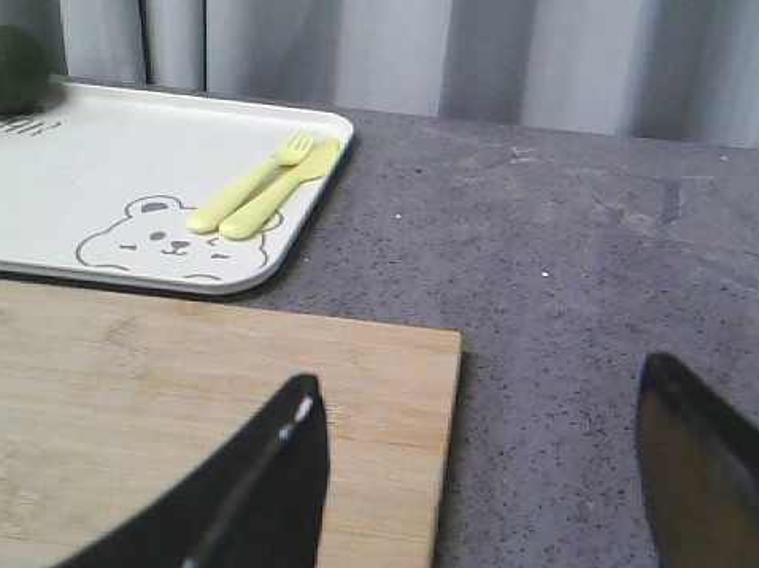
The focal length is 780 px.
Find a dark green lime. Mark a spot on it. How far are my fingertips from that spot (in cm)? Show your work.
Where the fingertips would meet: pixel (493, 423), depth ≈ 11.7 cm
Dark green lime: pixel (10, 67), depth ≈ 61.3 cm
Forward = object depth - fingertip depth = 61.3 - 11.7 = 49.6 cm
Right of the fingertips ≈ -36.2 cm
Down from the fingertips ≈ -14.2 cm
Straight-line distance = √(forward² + right² + down²) = √(49.6² + (-36.2)² + (-14.2)²) = 63.0 cm
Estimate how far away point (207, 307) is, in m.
0.417
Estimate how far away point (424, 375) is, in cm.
38.6
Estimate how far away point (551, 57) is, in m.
0.720
